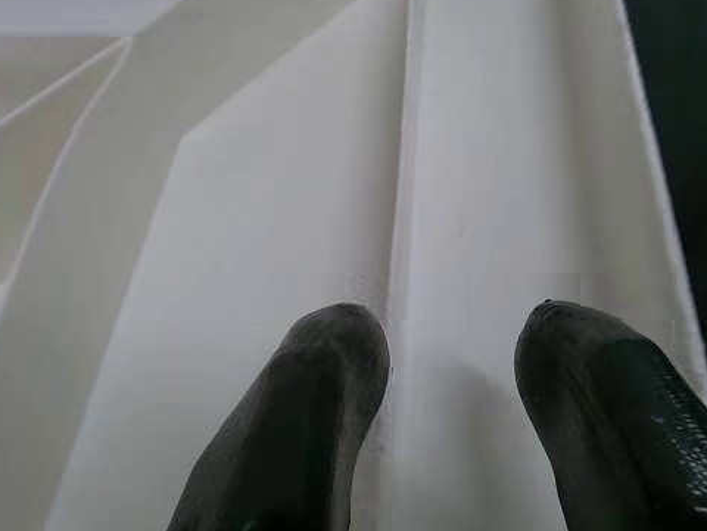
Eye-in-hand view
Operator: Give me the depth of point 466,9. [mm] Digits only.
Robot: 195
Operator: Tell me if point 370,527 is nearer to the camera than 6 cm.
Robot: No
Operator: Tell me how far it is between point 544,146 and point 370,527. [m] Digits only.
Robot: 0.110
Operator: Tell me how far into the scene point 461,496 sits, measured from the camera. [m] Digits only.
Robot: 0.105
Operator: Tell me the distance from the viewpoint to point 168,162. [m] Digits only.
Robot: 0.190
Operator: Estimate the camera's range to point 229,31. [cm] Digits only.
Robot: 19.1
